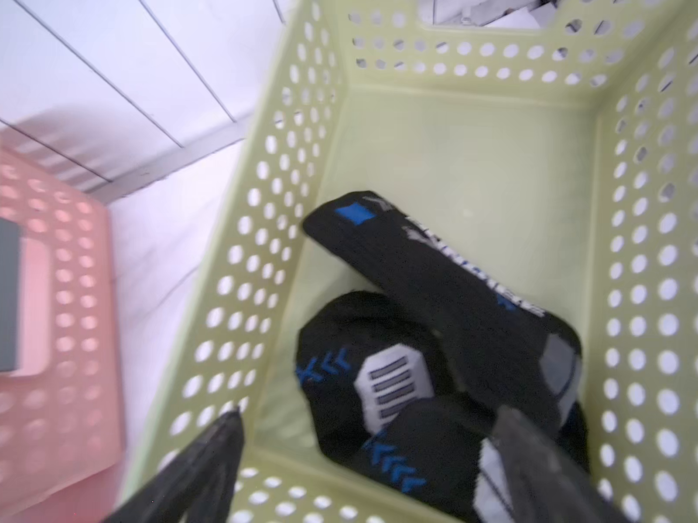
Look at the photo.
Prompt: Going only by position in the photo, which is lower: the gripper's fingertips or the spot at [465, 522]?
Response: the spot at [465, 522]

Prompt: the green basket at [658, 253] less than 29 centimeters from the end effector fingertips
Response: yes

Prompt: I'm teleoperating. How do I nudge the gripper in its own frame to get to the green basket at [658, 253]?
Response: right: 13.4 centimeters; up: 3.0 centimeters; forward: 6.2 centimeters

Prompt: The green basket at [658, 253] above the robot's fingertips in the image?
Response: yes

